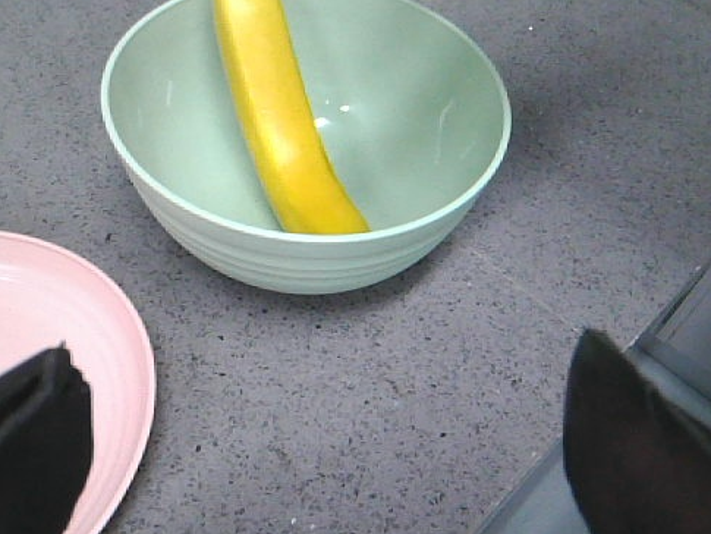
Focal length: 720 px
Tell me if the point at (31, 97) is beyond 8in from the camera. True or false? true
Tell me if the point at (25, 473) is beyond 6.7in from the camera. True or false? false
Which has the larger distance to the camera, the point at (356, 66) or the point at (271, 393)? the point at (356, 66)
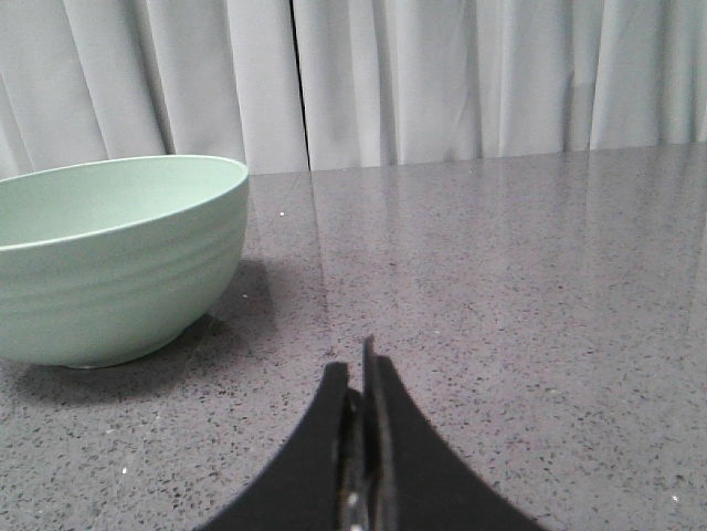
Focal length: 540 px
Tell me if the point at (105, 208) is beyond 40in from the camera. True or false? false
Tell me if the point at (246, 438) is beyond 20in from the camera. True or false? false
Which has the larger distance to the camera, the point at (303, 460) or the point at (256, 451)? the point at (256, 451)
